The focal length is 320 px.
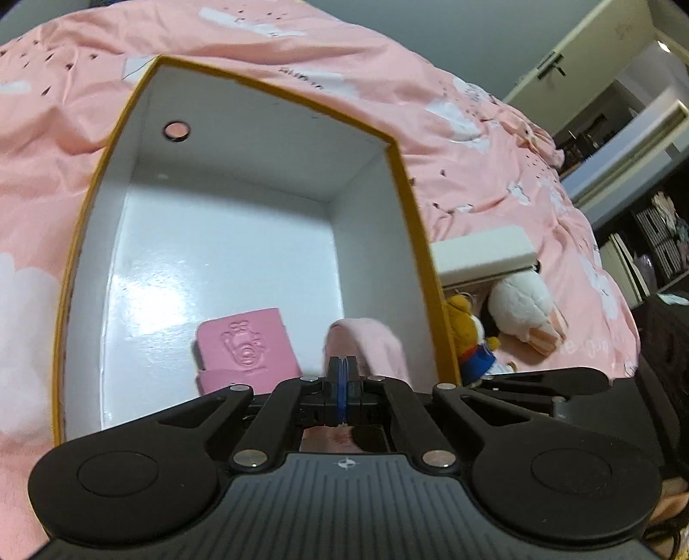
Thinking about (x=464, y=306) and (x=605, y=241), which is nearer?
(x=464, y=306)

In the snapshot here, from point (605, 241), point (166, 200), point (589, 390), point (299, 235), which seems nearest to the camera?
point (589, 390)

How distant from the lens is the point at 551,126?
1879mm

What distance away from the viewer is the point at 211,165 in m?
0.262

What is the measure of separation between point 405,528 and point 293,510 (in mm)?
20

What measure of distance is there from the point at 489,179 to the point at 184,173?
61.1 centimetres

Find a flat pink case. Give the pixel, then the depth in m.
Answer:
(245, 344), 0.221 m

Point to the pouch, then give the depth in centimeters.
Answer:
(374,344), 16.8 centimeters

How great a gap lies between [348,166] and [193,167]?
0.149 m

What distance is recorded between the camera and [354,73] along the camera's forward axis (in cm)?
48.6

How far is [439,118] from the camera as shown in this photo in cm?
58.6

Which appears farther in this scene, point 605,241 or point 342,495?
point 605,241

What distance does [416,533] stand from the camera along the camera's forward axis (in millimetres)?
41

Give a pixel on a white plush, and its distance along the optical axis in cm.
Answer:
(525, 310), 32.9 cm

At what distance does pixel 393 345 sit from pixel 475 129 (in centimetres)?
76.7

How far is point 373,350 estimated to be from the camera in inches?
6.54

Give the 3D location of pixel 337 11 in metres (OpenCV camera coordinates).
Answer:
(-0.070, -1.508, 1.269)

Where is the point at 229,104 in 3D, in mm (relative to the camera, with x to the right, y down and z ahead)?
(-93, -140, 204)

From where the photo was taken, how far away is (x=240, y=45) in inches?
14.45

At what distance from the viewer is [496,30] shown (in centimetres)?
132.8
